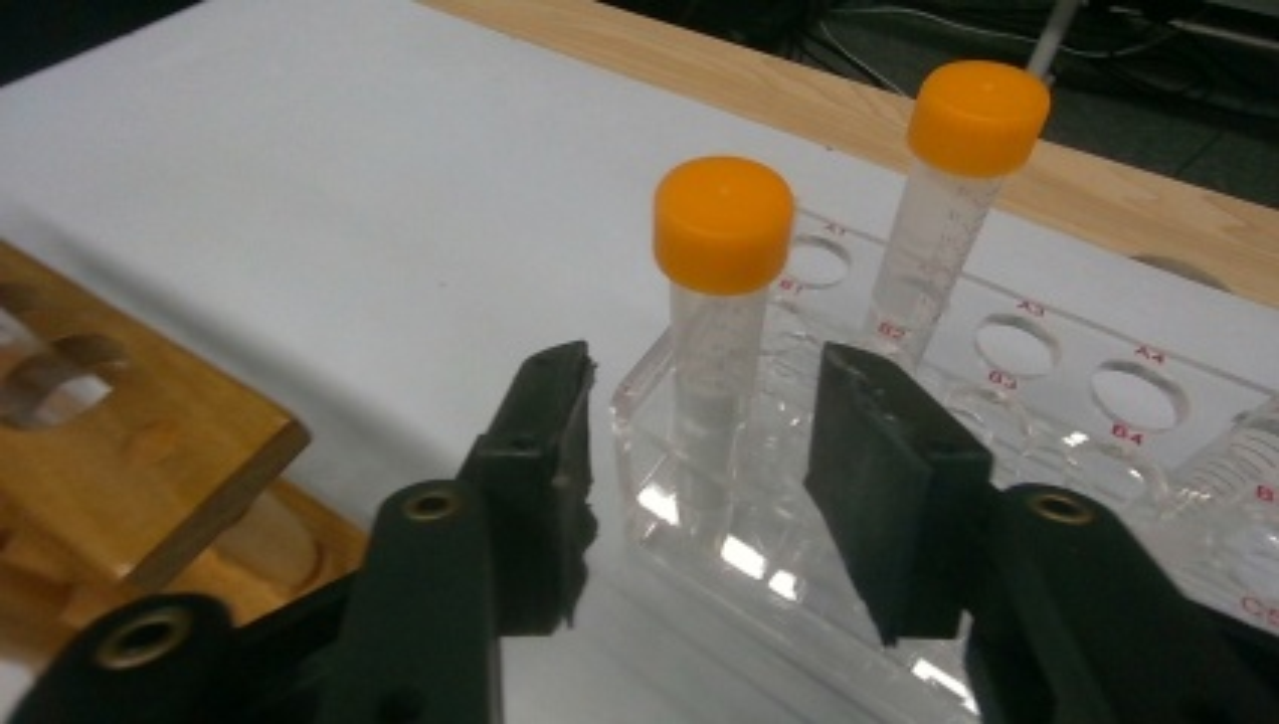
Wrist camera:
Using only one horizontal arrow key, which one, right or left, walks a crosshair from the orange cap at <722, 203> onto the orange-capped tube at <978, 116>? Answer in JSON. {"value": "right"}
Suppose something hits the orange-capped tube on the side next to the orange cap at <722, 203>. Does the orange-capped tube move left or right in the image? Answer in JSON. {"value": "right"}
